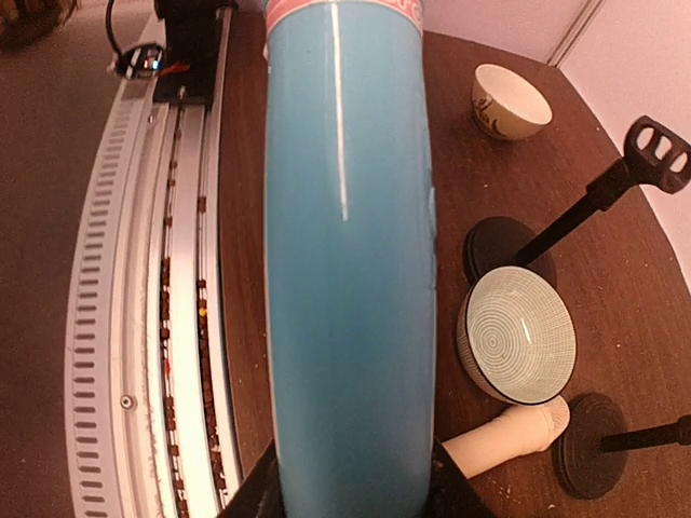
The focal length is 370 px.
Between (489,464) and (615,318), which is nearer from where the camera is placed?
(489,464)

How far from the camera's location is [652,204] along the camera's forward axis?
0.533 meters

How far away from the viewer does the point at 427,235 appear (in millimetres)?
61

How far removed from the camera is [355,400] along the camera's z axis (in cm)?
5.3

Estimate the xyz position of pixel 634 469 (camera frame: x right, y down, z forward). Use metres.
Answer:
(0.315, 0.238, 0.273)

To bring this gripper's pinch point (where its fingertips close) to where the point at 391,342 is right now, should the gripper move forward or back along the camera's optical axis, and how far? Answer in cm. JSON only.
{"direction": "back", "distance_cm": 3.7}

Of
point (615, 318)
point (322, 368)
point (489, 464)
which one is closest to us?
point (322, 368)

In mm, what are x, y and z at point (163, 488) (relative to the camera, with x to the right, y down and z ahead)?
(-127, 158, 192)

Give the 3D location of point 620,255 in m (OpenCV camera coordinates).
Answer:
(0.377, -0.002, 0.417)

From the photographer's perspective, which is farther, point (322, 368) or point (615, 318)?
point (615, 318)

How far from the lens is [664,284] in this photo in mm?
424

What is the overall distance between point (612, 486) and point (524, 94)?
493 millimetres

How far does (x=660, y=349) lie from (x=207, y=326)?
541 millimetres

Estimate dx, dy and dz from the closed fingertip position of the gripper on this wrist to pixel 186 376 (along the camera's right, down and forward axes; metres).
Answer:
(-0.119, 0.031, 0.142)

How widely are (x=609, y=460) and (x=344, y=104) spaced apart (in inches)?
15.50

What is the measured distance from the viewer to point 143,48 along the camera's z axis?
1.245 ft

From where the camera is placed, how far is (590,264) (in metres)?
0.389

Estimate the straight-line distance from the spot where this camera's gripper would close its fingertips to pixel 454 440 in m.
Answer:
0.172

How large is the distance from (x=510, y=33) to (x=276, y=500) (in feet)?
2.836

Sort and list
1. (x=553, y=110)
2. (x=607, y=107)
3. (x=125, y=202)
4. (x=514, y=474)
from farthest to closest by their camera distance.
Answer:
1. (x=607, y=107)
2. (x=553, y=110)
3. (x=125, y=202)
4. (x=514, y=474)

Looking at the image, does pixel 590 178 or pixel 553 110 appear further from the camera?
pixel 553 110

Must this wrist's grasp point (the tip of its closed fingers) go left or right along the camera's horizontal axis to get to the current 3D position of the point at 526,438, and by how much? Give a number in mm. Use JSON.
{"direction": "right", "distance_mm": 128}

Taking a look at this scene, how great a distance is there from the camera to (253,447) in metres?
0.224

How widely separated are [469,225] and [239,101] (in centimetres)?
28.2

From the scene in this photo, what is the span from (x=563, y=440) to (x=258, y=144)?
0.405 meters

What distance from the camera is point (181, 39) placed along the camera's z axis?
33.7 centimetres

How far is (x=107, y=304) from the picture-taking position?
23.8cm
